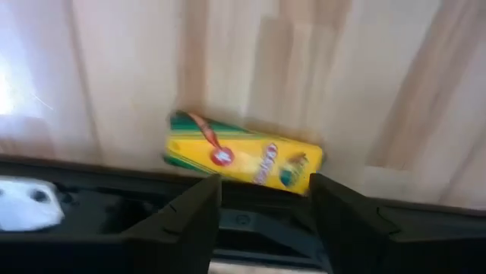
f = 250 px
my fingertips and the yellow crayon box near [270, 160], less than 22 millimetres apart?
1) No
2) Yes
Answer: 1)
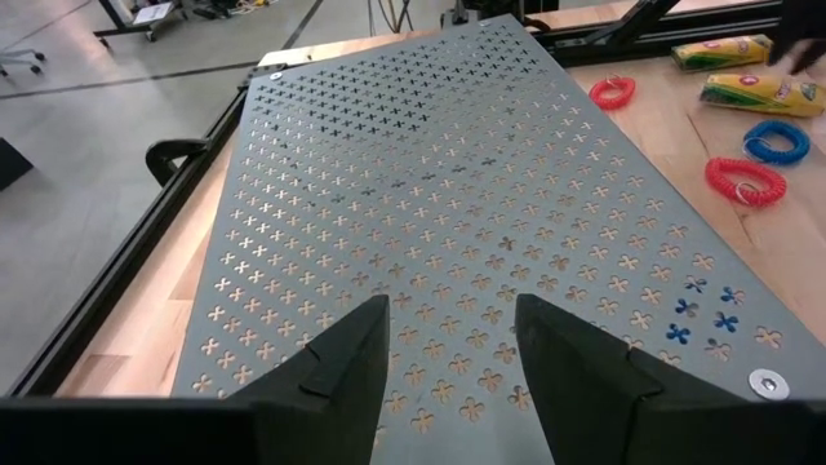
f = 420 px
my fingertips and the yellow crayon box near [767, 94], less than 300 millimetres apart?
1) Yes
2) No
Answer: 2)
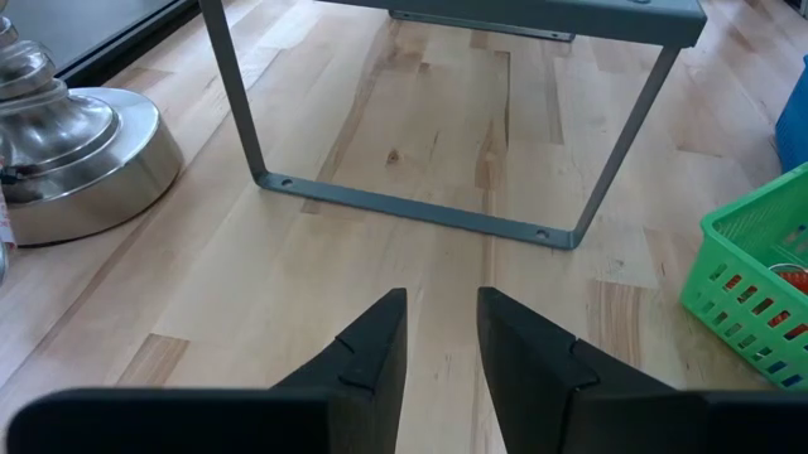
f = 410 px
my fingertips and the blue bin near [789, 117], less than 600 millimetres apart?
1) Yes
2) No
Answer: 1)
